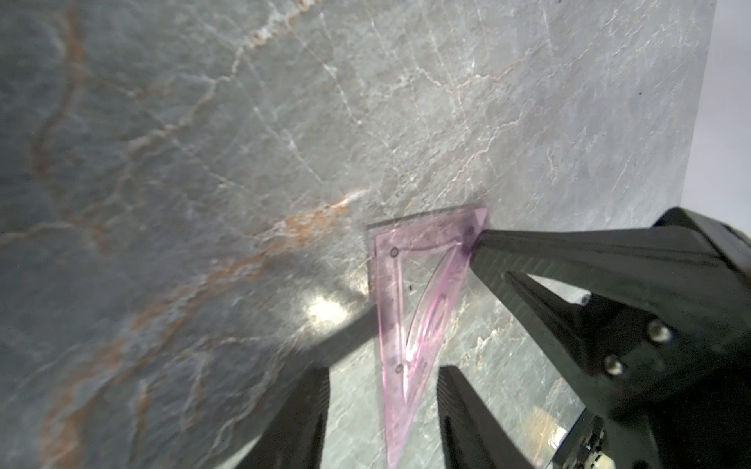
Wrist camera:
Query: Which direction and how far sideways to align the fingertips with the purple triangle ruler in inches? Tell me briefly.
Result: 0.6 inches to the right, approximately.
